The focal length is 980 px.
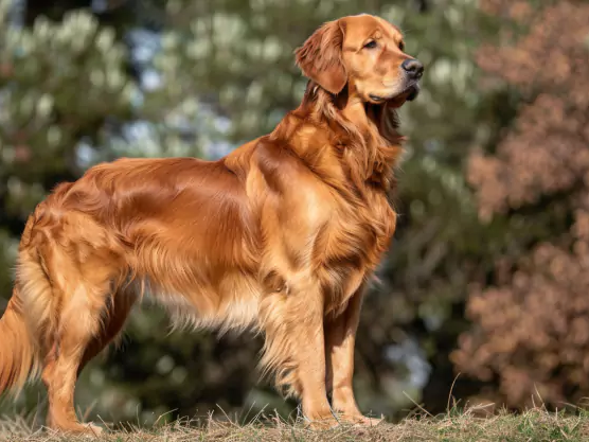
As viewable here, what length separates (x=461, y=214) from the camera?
14495mm

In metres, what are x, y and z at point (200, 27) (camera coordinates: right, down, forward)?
(-1.40, -2.90, 14.64)

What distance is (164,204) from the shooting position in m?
5.52

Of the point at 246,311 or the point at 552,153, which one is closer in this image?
the point at 246,311

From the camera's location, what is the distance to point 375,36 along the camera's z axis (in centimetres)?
531

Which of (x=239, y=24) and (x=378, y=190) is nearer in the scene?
(x=378, y=190)

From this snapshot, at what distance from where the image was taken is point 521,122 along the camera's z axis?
1392cm

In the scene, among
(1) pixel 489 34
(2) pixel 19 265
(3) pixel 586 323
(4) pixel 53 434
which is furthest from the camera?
(1) pixel 489 34

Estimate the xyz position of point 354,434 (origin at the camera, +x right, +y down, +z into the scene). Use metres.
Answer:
(0.27, 0.95, 4.37)

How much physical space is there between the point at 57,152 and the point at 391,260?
17.0 feet

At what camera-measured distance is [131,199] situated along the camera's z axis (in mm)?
5527

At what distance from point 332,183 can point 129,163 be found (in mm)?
1310

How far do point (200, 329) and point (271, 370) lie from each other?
3.08 feet

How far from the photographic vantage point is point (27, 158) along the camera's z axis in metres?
13.5

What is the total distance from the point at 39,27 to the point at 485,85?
649cm

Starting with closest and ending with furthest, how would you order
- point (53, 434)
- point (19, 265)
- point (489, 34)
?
point (53, 434), point (19, 265), point (489, 34)

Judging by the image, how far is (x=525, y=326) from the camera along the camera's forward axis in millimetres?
13135

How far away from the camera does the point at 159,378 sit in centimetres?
1423

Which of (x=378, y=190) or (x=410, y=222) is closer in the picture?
(x=378, y=190)

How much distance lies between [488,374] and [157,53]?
693 cm

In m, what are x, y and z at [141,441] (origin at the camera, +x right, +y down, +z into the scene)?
(-0.74, 1.06, 4.70)

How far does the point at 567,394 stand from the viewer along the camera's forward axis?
14.3 meters

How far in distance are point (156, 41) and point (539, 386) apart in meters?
8.82
